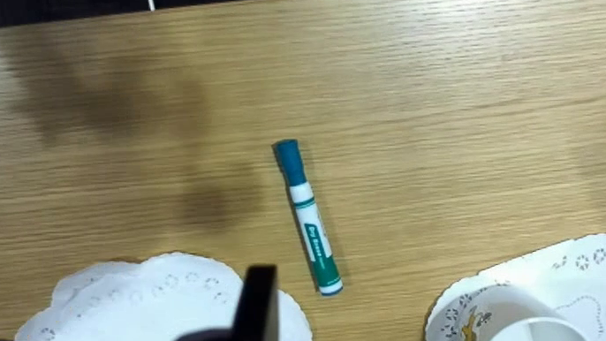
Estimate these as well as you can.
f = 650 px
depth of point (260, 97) Approximately 50.7 cm
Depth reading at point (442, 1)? Approximately 49.7 cm
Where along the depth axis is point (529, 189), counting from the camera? Approximately 53.1 cm
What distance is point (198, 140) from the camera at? Approximately 51.3 cm
